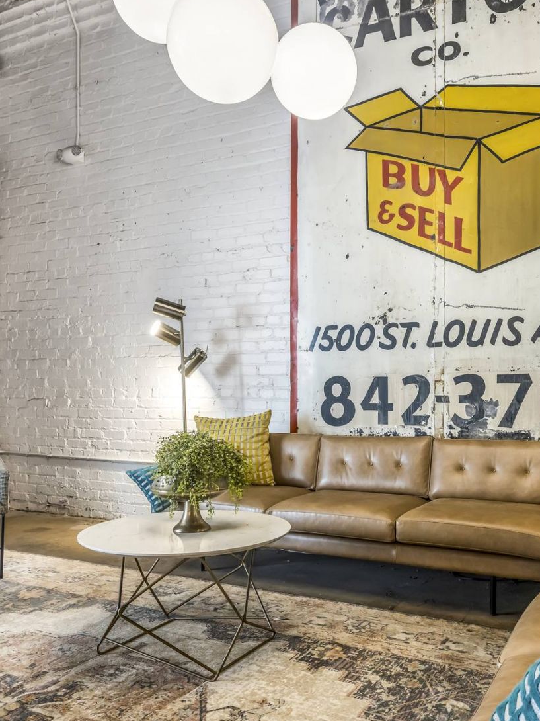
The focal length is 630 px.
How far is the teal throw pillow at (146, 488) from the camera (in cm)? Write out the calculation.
Edge pixels: (139, 467), (158, 512)
Physical size: about 26.6 cm
Size in pixels = sqrt((158 - 139)^2 + (512 - 467)^2) = 49 px
Distance from the camera = focal length * physical size / size in pixels = 630 * 26.6 / 49 = 342.0 cm
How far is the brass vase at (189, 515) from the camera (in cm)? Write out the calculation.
Edge pixels: (173, 527), (210, 526)
Physical size: about 15.2 cm
Size in pixels = sqrt((210 - 173)^2 + (527 - 526)^2) = 37 px
Distance from the camera = focal length * physical size / size in pixels = 630 * 15.2 / 37 = 258.8 cm
